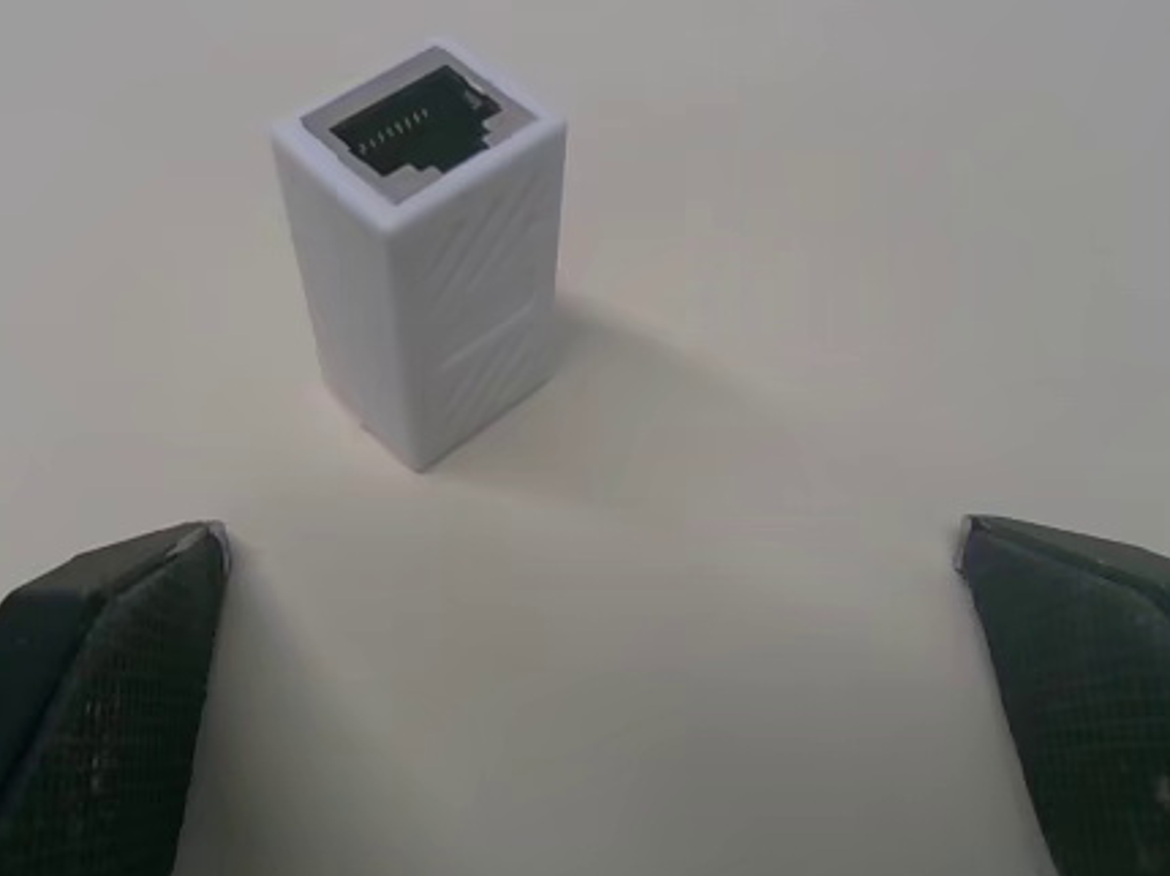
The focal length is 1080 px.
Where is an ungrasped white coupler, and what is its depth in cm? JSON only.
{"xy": [423, 251], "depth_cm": 8.9}
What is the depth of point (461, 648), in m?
0.101
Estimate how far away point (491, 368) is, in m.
0.105
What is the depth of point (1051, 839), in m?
0.083
